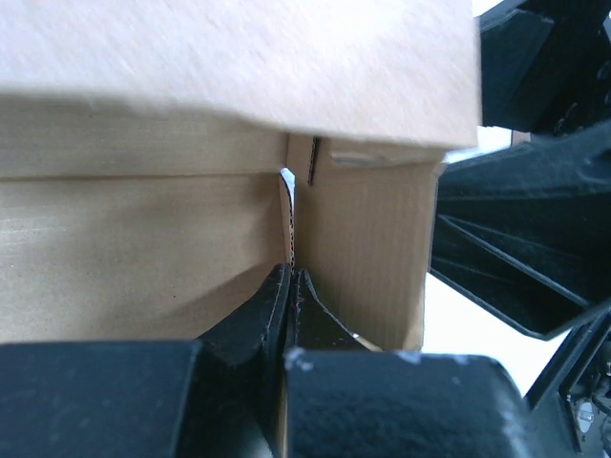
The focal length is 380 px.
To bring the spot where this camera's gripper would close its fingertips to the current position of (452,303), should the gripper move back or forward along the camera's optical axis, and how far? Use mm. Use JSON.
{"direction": "forward", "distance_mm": 102}

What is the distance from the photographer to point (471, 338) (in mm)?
262

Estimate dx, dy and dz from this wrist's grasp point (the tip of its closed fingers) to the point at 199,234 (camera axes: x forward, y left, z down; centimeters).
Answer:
(0.9, 3.9, -1.7)

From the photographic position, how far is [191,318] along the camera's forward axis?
0.501ft

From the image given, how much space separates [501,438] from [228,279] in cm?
14.2

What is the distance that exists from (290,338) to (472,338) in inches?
8.85

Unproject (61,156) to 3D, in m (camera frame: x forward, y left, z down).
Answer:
(0.135, 0.088, -0.028)

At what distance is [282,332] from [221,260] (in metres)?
0.085

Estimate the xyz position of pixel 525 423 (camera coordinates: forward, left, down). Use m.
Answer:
(0.031, -0.018, 0.016)

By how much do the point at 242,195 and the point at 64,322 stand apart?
0.085m

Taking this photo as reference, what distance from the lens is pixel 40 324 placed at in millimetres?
135

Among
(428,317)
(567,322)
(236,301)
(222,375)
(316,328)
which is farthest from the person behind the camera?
(428,317)

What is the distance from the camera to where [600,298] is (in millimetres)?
109

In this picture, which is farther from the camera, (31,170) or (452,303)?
(452,303)

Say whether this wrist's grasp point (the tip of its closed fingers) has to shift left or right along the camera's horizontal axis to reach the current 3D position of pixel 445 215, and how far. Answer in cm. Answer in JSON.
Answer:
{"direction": "right", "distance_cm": 5.0}

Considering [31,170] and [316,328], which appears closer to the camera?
[316,328]

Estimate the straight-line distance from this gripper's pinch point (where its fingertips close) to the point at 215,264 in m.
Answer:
0.035

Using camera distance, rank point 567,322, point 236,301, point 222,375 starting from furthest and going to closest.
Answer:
1. point 236,301
2. point 567,322
3. point 222,375

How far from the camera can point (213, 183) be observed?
160 millimetres

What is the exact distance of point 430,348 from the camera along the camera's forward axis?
0.237 metres

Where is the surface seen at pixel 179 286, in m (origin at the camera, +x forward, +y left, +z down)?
(0.152, 0.050, 0.022)

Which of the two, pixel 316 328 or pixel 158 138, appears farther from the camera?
pixel 158 138

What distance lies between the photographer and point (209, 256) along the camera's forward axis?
16.0cm

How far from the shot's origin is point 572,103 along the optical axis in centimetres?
14.4

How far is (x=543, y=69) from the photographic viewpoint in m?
0.144

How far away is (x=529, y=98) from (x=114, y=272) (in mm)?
182

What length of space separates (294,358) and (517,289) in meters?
0.114
